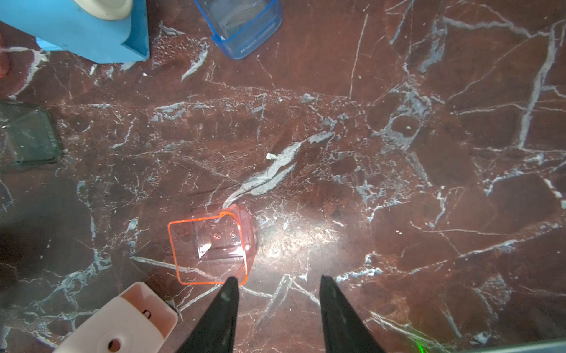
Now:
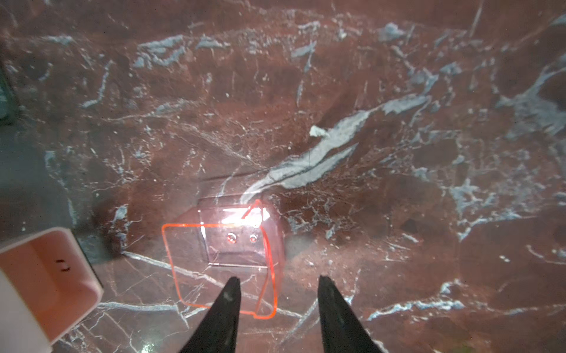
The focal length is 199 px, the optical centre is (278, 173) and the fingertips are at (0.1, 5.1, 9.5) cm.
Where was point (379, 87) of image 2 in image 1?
[305, 128]
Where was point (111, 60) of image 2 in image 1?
[136, 117]
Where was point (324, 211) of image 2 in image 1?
[280, 210]
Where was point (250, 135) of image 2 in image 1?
[228, 161]
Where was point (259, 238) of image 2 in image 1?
[237, 234]
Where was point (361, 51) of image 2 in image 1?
[292, 108]
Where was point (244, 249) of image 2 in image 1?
[226, 244]
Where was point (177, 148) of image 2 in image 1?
[178, 173]
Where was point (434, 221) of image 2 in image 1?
[351, 210]
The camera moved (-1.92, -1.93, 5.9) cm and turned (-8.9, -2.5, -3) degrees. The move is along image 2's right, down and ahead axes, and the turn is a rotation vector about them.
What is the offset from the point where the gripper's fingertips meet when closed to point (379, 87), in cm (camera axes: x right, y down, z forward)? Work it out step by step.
In image 1: (305, 128)
Lens distortion: small
Corrected for the turn = (305, 128) rotated by (8.9, 2.5, 3) degrees = (319, 95)
Disparity in x = 319 − 379 = -60 px
Pixels from centre = 319 − 278 = 41 px
Depth = (focal length × move right − pixels from centre × move ahead) ÷ disparity = (199 × (-1.92) − 41 × 5.9) ÷ (-60) = (-382.08 − 241.9) ÷ (-60) = -623.98 ÷ (-60) = 10.4 cm
Right of the camera ≈ 5.3 cm
Down from the camera ≈ -4.2 cm
From the fingertips = (right, down, depth) − fingertips = (5.3, -4.2, 10.4) − (0.1, 5.1, 9.5) = (5.2, -9.3, 0.9) cm
Would closing now pinch that exact spot? no
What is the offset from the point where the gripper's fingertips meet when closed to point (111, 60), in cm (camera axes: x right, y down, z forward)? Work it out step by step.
In image 1: (136, 117)
Lens distortion: small
Corrected for the turn = (136, 117) rotated by (8.9, 2.5, 3) degrees = (145, 77)
Disparity in x = 145 − 111 = 34 px
Pixels from centre = 145 − 278 = -133 px
Depth = (focal length × move right − pixels from centre × move ahead) ÷ disparity = (199 × (-1.92) − (-133) × 5.9) ÷ 34 = (-382.08 − (-784.7)) ÷ 34 = 402.62 ÷ 34 = 11.8 cm
Right of the camera ≈ -9.9 cm
Down from the camera ≈ -6.3 cm
From the fingertips = (right, down, depth) − fingertips = (-9.9, -6.3, 11.8) − (0.1, 5.1, 9.5) = (-10.0, -11.4, 2.3) cm
Would closing now pinch that exact spot? no
